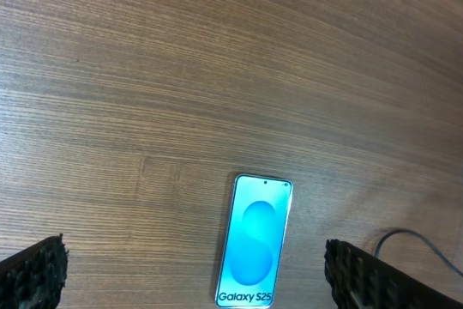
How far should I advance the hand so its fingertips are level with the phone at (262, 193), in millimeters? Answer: 184 millimeters.
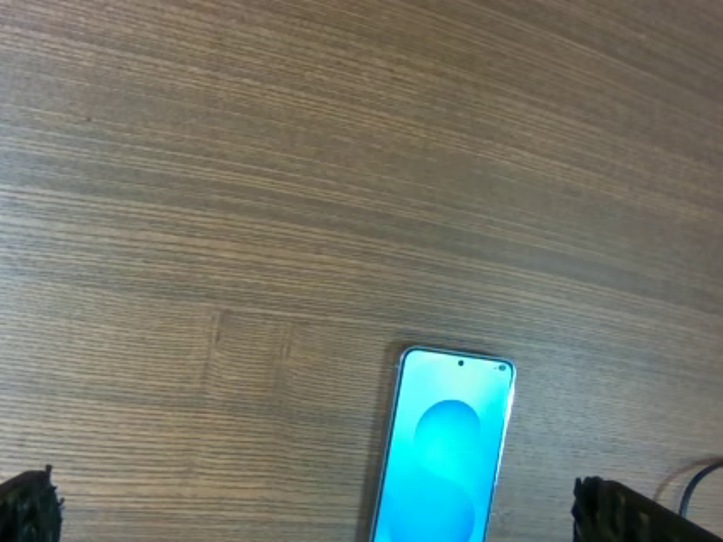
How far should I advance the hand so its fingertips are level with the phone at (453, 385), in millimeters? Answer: 183 millimeters.
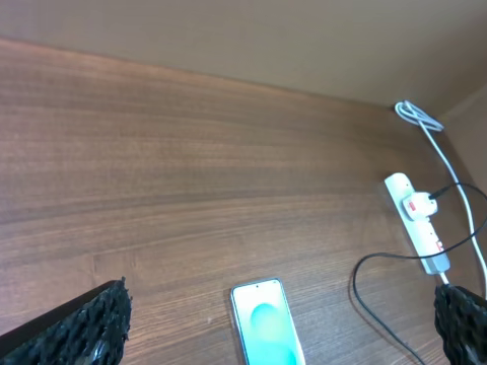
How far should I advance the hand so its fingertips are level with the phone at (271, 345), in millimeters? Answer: 185 millimeters.
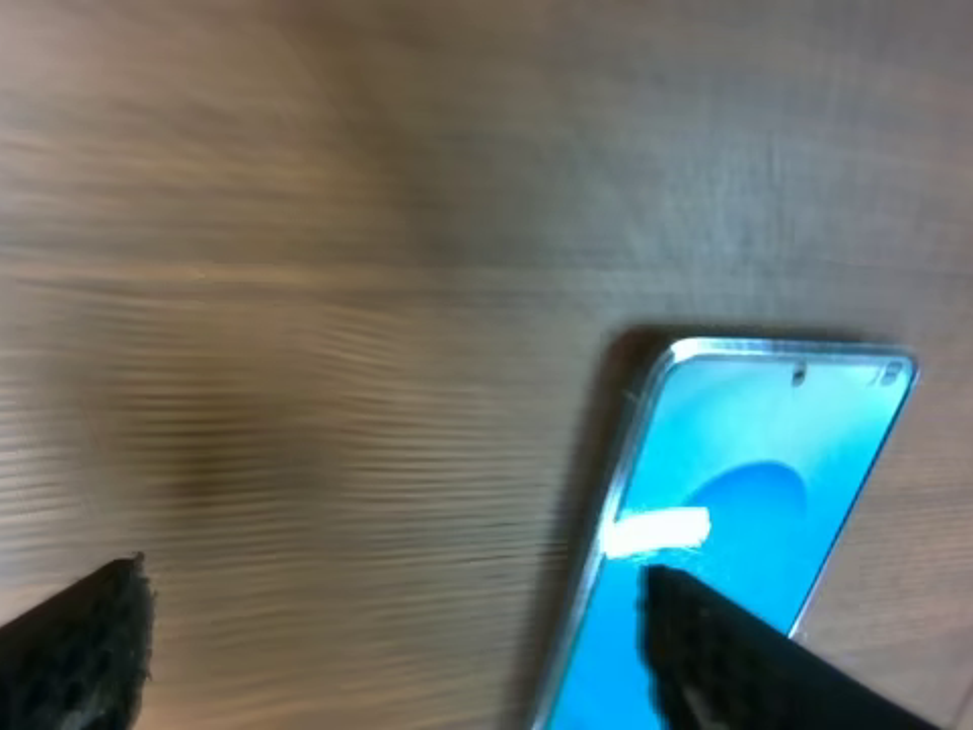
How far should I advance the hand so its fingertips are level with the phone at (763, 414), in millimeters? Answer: 44 millimeters.
